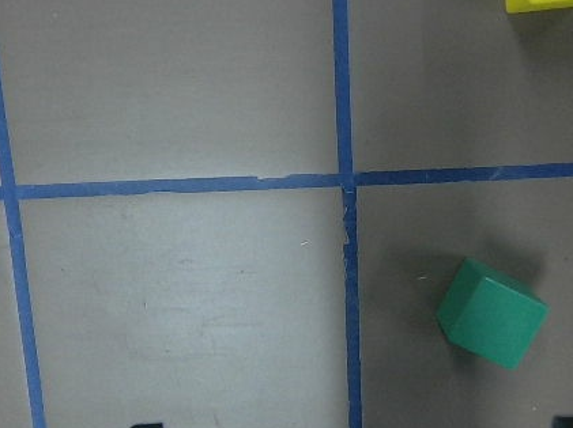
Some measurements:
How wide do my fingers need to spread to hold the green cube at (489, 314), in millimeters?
about 62 mm
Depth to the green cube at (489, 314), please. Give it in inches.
about 16.1 in
